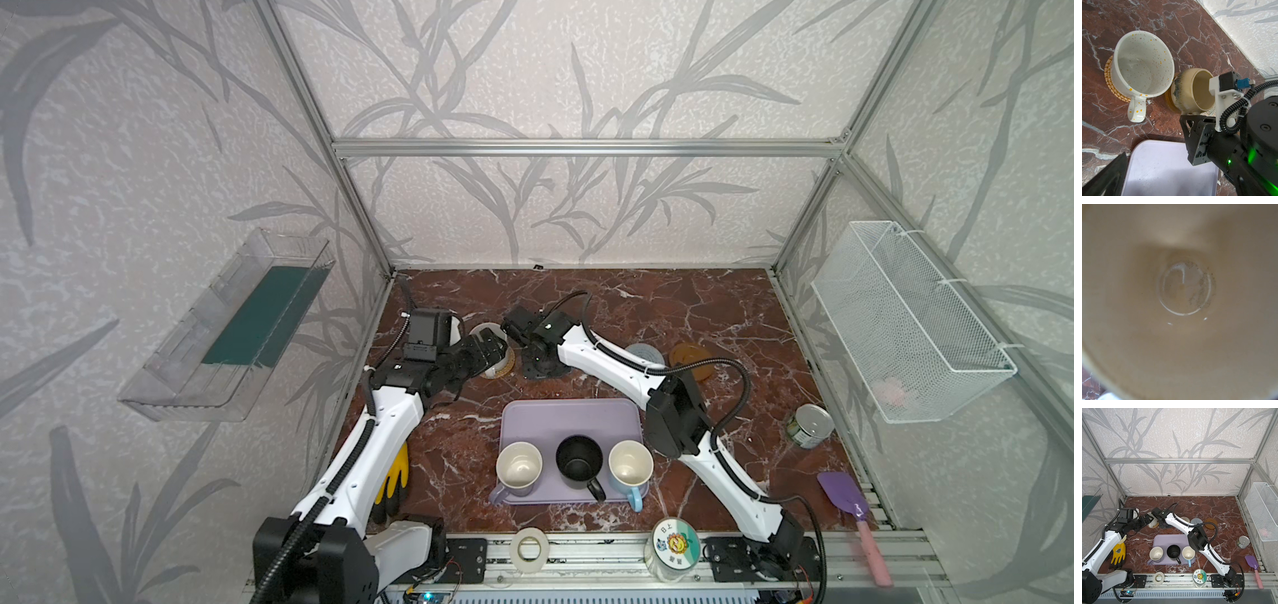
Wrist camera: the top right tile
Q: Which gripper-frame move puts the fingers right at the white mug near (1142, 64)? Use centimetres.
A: Approximately 7.7 cm to the left, 4.0 cm up and 18.2 cm forward.
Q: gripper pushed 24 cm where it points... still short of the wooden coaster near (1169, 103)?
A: no
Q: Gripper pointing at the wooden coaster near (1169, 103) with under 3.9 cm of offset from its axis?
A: no
